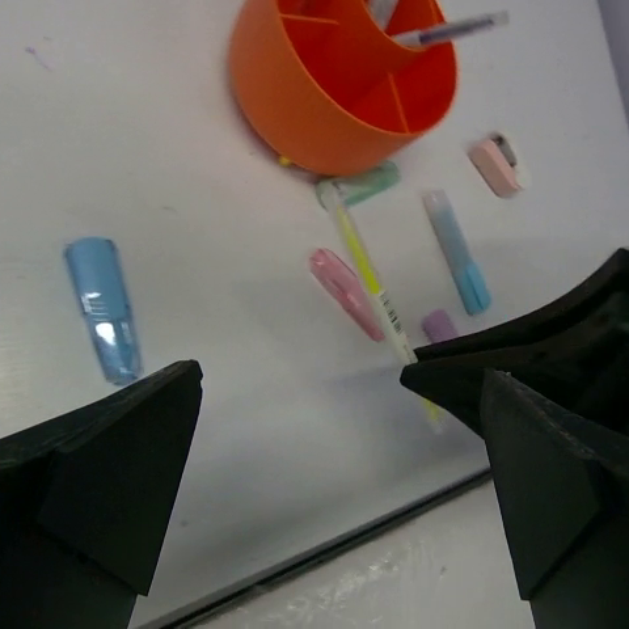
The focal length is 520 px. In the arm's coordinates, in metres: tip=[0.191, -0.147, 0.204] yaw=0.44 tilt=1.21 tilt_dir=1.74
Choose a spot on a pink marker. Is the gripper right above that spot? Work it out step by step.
Pink marker: at (329, 269)
Spot straight below the gripper: (157, 409)
Offset right in the picture ≈ 0.111 m
Offset up in the picture ≈ 0.108 m
Picture right, in the arm's axes = (cos(yaw), sin(yaw)) = (cos(0.44), sin(0.44)) = (0.905, 0.426)
Picture up, in the arm's axes = (-sin(yaw), cos(yaw)) = (-0.426, 0.905)
Move = offset right · picture right + offset up · picture up = 0.111 · (0.905, 0.426) + 0.108 · (-0.426, 0.905) = (0.054, 0.145) m
Goal = tip + move = (0.191, -0.147) + (0.054, 0.145) = (0.245, -0.002) m
Length of the move = √(0.054² + 0.145²) = 0.155 m
Lined up (within 0.02 m)? 0.155 ≥ 0.02, so no
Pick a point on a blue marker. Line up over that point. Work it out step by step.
Blue marker: at (467, 275)
Spot straight below the gripper: (157, 409)
Offset right in the picture ≈ 0.250 m
Offset up in the picture ≈ 0.129 m
Picture right, in the arm's axes = (cos(yaw), sin(yaw)) = (cos(0.44), sin(0.44)) = (0.905, 0.426)
Picture up, in the arm's axes = (-sin(yaw), cos(yaw)) = (-0.426, 0.905)
Move = offset right · picture right + offset up · picture up = 0.250 · (0.905, 0.426) + 0.129 · (-0.426, 0.905) = (0.171, 0.223) m
Goal = tip + move = (0.191, -0.147) + (0.171, 0.223) = (0.362, 0.076) m
Length of the move = √(0.171² + 0.223²) = 0.281 m
Lined up already (within 0.02 m)? 0.281 ≥ 0.02, so no
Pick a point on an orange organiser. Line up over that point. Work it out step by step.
Orange organiser: at (338, 88)
Spot straight below the gripper: (157, 409)
Offset right in the picture ≈ 0.079 m
Offset up in the picture ≈ 0.214 m
Picture right, in the arm's axes = (cos(yaw), sin(yaw)) = (cos(0.44), sin(0.44)) = (0.905, 0.426)
Picture up, in the arm's axes = (-sin(yaw), cos(yaw)) = (-0.426, 0.905)
Move = offset right · picture right + offset up · picture up = 0.079 · (0.905, 0.426) + 0.214 · (-0.426, 0.905) = (-0.020, 0.227) m
Goal = tip + move = (0.191, -0.147) + (-0.020, 0.227) = (0.171, 0.080) m
Length of the move = √((-0.020)² + 0.227²) = 0.228 m
Lined up already (within 0.02 m)? 0.228 ≥ 0.02, so no
